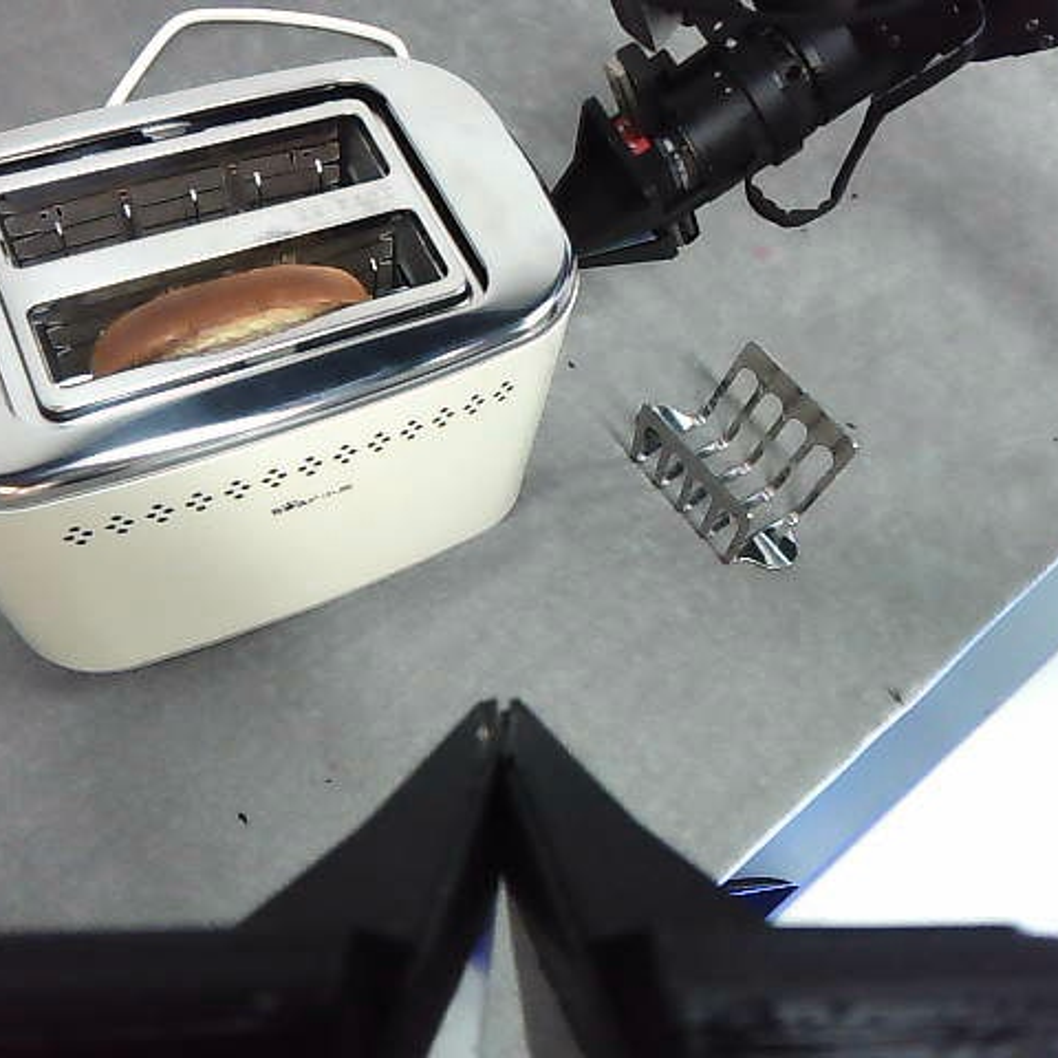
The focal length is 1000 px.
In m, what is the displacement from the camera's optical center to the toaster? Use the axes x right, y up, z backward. -0.117, 0.006, -0.332
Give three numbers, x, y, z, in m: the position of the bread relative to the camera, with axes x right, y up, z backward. -0.088, 0.072, -0.327
